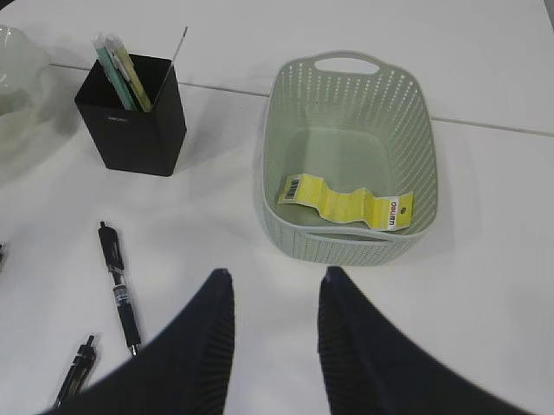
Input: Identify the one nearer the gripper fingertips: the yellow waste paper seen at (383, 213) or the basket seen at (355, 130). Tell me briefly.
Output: The yellow waste paper sits closer.
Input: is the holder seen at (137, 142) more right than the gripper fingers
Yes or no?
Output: No
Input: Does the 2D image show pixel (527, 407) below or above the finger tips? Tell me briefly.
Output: Pixel (527, 407) appears below the finger tips in the 2D image.
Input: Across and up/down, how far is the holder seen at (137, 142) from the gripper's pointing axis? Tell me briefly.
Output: You'd move 13.0 cm to the left and 5.7 cm down.
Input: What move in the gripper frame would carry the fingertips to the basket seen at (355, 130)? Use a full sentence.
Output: The gripper should go 10.3 cm to the right, 7.1 cm down and 39.0 cm forward.
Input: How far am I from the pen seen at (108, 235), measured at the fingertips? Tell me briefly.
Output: 33.8 cm, roughly.
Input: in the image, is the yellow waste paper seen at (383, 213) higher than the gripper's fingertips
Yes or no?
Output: Yes.
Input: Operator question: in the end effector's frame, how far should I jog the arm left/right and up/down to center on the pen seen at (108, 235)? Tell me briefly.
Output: Shift 15.7 cm to the left and 13.9 cm down.
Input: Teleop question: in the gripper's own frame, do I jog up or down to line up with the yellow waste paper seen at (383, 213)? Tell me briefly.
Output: It's down.
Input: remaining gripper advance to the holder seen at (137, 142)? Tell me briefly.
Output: I'd say 30.6 cm.
